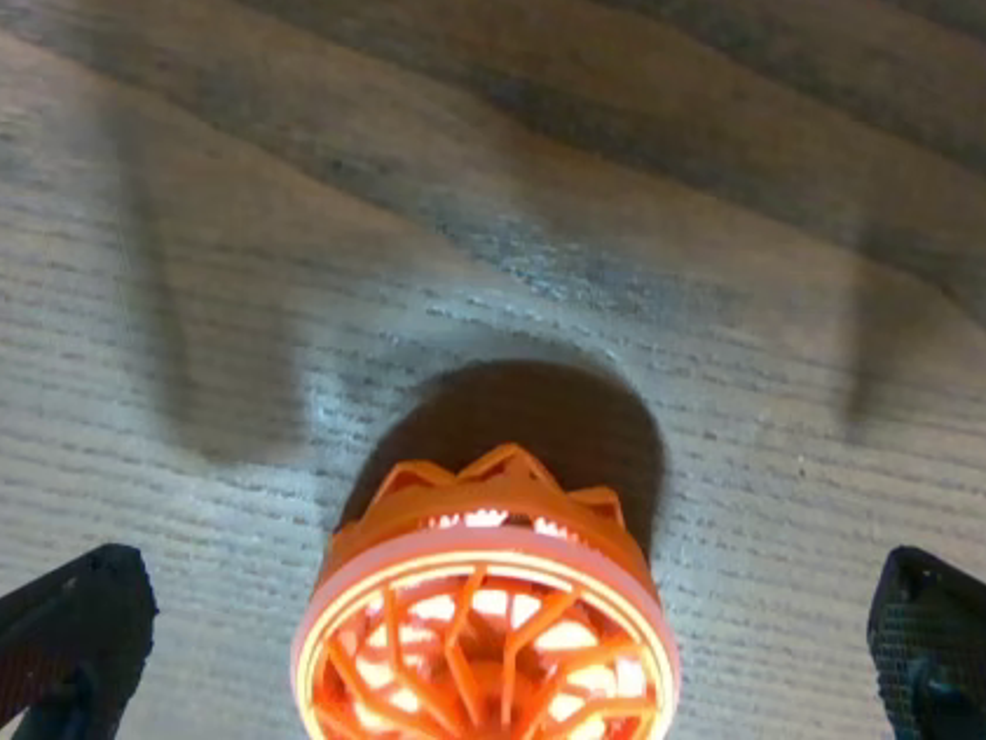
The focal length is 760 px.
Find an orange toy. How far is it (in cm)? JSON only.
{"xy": [490, 614], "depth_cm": 9.3}
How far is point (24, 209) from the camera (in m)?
0.099
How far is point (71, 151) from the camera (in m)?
0.096
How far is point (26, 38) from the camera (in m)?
0.091
